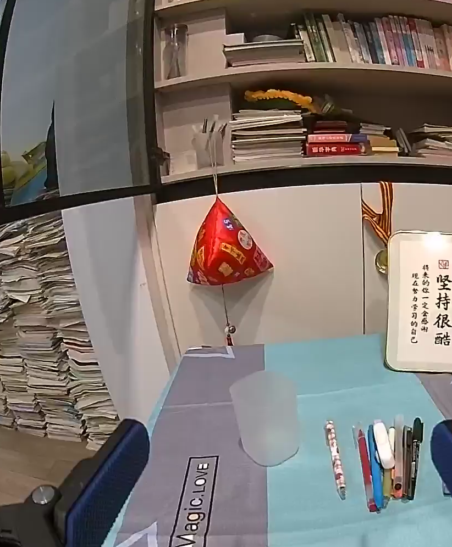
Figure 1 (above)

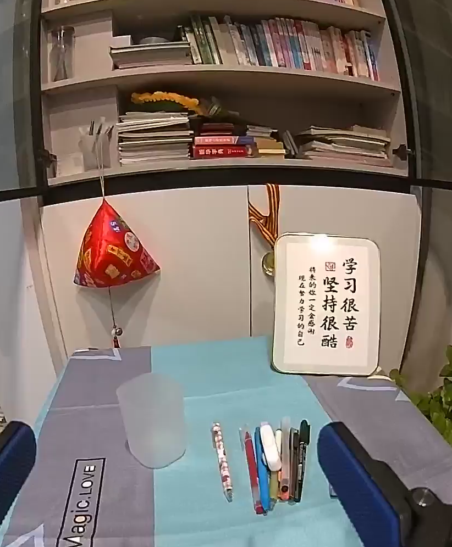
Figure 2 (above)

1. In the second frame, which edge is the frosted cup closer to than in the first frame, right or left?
Left.
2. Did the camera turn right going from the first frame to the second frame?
Yes.
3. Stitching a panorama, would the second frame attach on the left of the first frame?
No.
